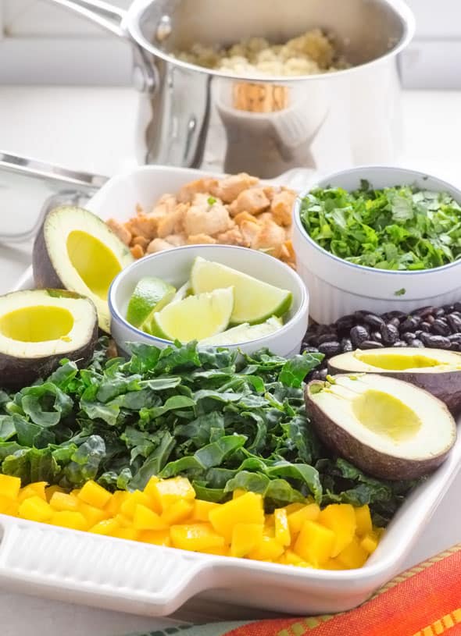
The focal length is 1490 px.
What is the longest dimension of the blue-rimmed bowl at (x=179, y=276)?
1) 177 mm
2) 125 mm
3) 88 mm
2)
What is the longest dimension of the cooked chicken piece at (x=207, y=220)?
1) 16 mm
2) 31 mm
2)
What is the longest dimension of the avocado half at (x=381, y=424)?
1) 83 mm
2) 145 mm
1)
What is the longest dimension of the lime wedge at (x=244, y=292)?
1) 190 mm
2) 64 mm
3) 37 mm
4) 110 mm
2)
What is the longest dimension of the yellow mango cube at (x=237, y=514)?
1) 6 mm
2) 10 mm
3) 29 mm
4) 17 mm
3)
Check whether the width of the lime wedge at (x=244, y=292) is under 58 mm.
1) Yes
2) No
1)
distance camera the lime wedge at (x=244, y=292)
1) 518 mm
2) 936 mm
2)
